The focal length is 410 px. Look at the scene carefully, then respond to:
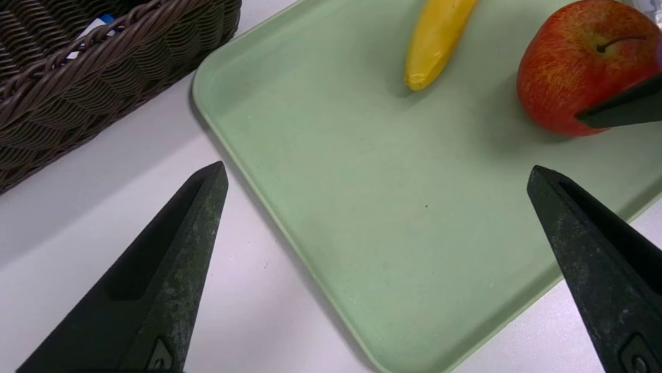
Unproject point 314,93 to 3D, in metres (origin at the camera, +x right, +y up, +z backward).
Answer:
(-0.012, 0.069, -0.303)

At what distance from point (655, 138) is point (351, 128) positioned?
0.709 ft

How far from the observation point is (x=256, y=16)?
1.077ft

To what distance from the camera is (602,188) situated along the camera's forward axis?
27.0 cm

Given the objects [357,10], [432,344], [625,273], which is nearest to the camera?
[625,273]

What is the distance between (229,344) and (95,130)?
0.18 metres

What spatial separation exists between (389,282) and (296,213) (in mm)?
78

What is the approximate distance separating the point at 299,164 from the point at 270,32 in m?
0.11

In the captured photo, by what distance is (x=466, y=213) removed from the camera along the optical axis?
0.889 ft

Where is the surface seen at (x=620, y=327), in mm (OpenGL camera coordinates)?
(59, -29, -80)

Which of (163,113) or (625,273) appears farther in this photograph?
(163,113)

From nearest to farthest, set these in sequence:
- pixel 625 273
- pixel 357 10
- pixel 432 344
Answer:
pixel 625 273 → pixel 432 344 → pixel 357 10

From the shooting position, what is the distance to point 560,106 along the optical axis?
0.774 feet

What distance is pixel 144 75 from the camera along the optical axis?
10.84 inches

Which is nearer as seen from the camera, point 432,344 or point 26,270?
point 432,344

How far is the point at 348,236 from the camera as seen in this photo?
0.27 meters

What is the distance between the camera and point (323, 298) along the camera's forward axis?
0.866ft

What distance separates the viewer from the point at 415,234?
26.9 centimetres

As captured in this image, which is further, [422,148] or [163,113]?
[163,113]

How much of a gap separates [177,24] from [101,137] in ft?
0.41

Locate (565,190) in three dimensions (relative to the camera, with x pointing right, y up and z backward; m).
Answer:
(0.063, -0.001, -0.106)

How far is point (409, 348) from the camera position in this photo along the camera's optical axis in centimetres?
25.0

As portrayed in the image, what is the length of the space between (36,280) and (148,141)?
119 mm
